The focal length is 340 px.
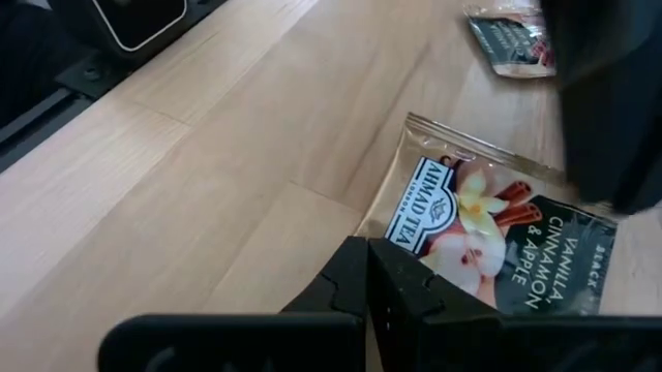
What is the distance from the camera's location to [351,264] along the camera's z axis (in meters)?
0.083

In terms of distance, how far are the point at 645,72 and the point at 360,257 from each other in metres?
0.080

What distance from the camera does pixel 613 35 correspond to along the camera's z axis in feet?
0.252

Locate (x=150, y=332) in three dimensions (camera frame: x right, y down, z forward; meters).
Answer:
(-0.019, 0.015, 0.036)

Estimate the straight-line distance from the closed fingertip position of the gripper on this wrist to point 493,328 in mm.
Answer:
72

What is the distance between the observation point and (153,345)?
0.036 meters

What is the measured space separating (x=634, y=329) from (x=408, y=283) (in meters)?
0.040

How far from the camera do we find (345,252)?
0.089m

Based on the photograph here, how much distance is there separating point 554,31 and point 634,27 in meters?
0.017

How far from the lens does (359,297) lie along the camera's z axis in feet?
0.216

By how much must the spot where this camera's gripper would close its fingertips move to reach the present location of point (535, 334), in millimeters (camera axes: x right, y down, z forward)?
(11, -3, -73)

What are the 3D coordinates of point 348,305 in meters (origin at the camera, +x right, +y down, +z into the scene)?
(0.003, 0.022, 0.062)

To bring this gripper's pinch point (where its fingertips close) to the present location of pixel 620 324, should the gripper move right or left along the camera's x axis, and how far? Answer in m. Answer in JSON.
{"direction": "right", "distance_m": 0.020}

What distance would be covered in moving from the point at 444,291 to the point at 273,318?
4.3 cm

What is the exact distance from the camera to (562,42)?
85 mm

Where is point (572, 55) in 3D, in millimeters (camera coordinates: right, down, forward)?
(60, -33, 83)

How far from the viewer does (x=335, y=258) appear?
86 mm

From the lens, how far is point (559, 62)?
87mm

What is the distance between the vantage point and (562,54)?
0.086m
